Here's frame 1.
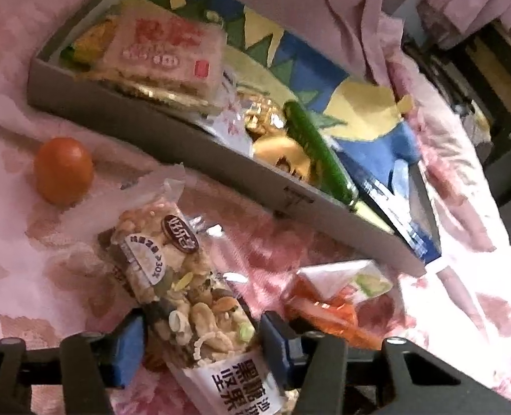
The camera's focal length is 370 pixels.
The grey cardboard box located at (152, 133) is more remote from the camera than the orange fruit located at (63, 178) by 0.041 m.
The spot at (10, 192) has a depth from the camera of 0.156 m.
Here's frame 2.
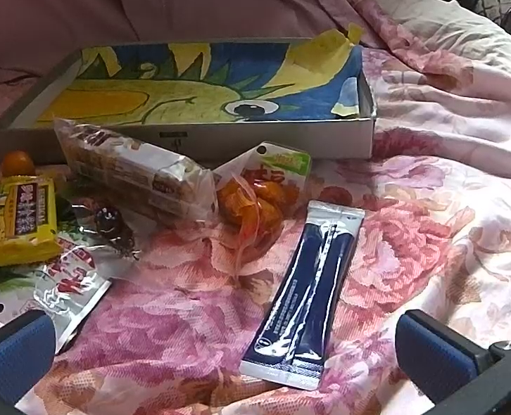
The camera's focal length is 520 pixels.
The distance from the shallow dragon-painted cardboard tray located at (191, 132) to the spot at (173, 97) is 0.157 m.
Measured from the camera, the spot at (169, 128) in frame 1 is 0.201 m away.
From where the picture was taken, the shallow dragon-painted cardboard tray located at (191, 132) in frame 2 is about 0.424 m away.
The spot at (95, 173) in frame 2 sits 0.403 m from the camera.
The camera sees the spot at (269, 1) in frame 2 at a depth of 0.739 m.
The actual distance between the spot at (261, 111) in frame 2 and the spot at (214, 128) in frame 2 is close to 0.112 m.
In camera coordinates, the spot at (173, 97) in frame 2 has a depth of 0.564 m.
